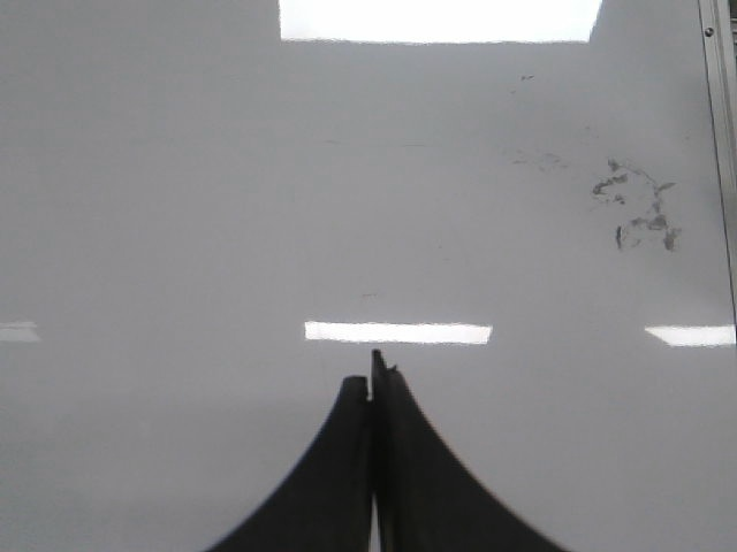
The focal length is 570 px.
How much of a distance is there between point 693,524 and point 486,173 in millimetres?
233

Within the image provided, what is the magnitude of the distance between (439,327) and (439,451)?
26.0cm

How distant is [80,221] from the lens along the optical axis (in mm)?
353

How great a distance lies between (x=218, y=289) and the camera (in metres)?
0.34

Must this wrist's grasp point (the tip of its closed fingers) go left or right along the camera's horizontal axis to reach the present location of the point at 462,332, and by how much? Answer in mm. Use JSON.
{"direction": "right", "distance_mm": 55}

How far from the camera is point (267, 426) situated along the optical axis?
329mm

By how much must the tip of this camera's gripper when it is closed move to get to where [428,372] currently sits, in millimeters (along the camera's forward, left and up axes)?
(219, -35, -33)

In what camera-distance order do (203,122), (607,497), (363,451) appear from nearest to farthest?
1. (363,451)
2. (607,497)
3. (203,122)

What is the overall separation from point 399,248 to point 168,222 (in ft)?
0.47

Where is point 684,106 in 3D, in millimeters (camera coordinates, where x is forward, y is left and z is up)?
(371, -207, 102)

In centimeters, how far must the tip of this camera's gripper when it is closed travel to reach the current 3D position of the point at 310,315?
22.8

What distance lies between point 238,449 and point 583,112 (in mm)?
299

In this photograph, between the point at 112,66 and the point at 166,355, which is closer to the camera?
the point at 166,355

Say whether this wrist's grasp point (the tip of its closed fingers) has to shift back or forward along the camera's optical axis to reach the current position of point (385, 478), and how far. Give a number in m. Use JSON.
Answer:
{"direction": "back", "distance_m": 0.032}

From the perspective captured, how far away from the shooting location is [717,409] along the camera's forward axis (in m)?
0.33

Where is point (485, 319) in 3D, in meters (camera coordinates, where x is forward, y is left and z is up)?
(0.342, -0.072, -0.034)

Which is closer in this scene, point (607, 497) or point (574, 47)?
point (607, 497)

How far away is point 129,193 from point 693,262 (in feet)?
1.15

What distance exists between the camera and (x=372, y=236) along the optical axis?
0.35 metres

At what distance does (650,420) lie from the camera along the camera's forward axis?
33.0 cm

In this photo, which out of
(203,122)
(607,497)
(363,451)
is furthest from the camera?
(203,122)

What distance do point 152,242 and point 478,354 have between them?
210mm

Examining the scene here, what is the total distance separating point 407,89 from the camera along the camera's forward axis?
373mm

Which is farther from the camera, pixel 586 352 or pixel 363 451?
pixel 586 352

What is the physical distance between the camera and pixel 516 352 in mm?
337

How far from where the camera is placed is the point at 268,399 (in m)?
0.33

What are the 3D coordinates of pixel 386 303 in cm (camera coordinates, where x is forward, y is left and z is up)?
(34.4, -1.3, -2.4)
